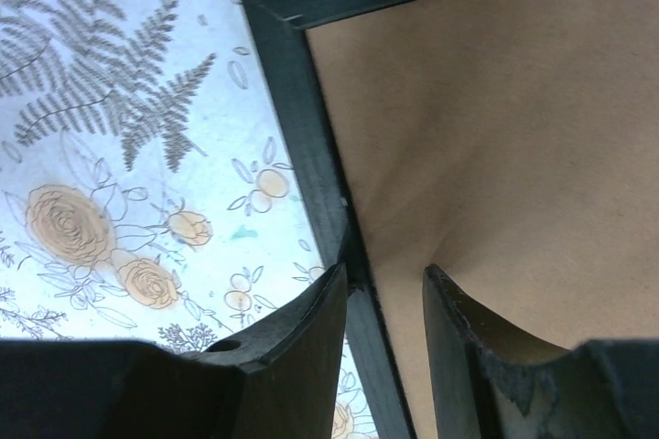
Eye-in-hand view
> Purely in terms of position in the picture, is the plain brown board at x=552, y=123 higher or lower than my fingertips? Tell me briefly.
The plain brown board at x=552, y=123 is higher in the picture.
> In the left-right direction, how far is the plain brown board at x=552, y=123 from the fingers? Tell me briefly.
About 5.6 cm to the right.
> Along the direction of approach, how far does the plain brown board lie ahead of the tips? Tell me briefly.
2.8 cm ahead.
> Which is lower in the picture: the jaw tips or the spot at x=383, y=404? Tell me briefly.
In the picture, the spot at x=383, y=404 appears lower than the jaw tips.
